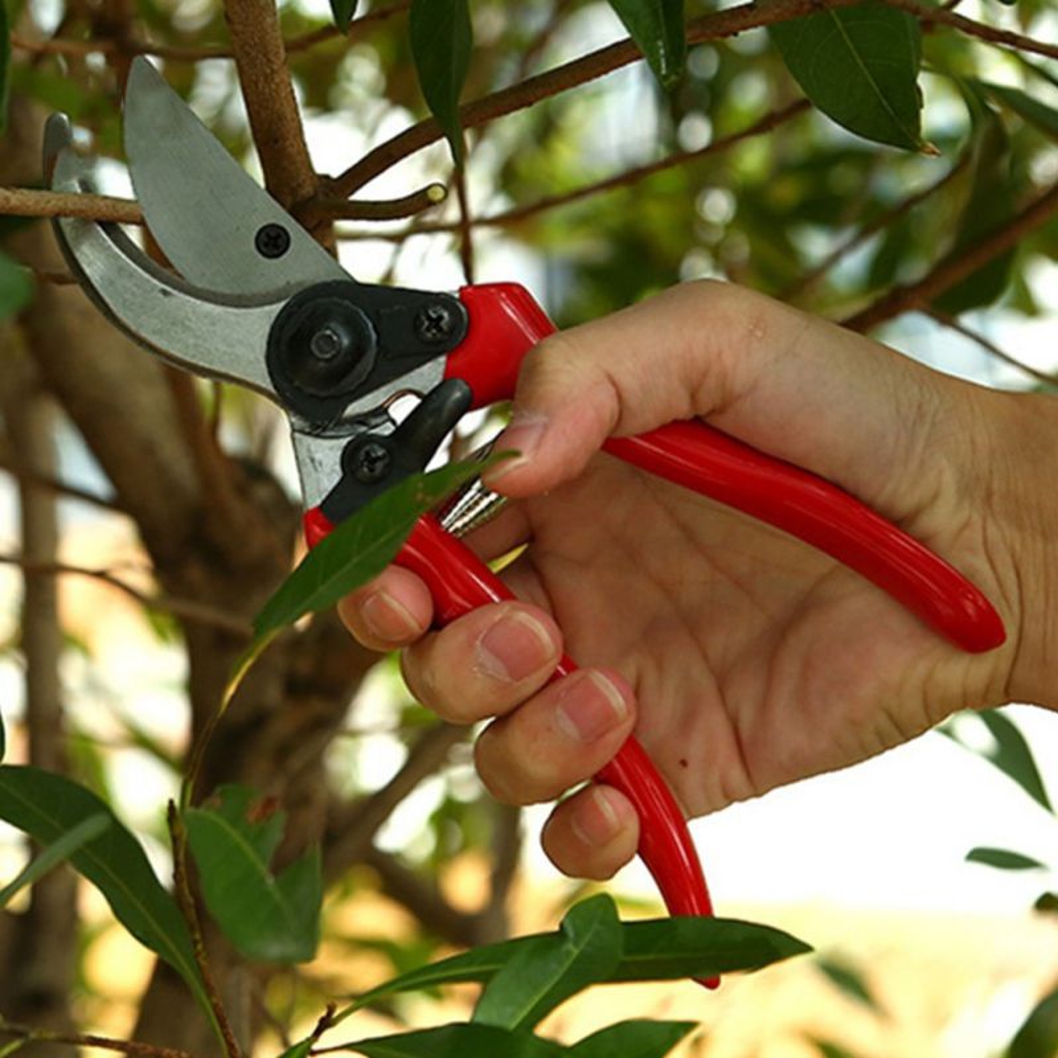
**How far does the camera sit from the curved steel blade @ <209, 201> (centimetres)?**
Approximately 56.4 cm

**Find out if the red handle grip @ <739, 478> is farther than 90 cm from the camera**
No

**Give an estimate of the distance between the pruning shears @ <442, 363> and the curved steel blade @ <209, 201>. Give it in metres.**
Approximately 0.056 m

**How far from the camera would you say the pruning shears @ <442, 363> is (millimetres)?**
Approximately 581 mm

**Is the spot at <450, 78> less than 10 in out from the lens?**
No

